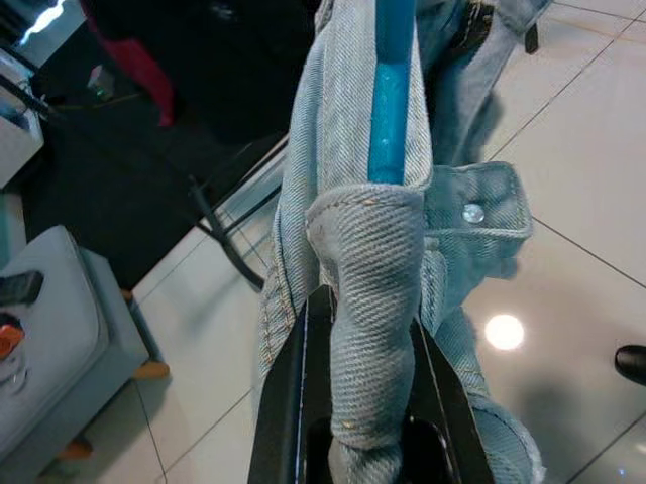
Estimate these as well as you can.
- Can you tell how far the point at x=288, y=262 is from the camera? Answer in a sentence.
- The depth at the point at x=288, y=262 is 121 mm.
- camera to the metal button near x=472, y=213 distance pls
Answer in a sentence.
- Judging by eye, the metal button near x=472, y=213 is 129 mm from the camera.
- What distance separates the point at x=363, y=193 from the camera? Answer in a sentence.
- From where the picture was taken, the point at x=363, y=193 is about 60 mm away.
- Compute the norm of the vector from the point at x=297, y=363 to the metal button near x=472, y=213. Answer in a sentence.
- The distance from the point at x=297, y=363 to the metal button near x=472, y=213 is 82 mm.
